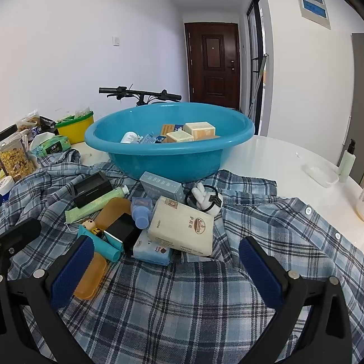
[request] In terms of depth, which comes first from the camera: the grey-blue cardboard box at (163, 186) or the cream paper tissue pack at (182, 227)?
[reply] cream paper tissue pack
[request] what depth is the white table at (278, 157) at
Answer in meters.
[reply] 0.40
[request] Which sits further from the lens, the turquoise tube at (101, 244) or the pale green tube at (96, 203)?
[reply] pale green tube
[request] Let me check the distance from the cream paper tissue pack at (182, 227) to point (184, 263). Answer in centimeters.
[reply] 4
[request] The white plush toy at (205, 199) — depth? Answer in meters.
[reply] 0.24
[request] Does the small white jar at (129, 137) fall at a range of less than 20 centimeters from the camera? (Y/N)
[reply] N
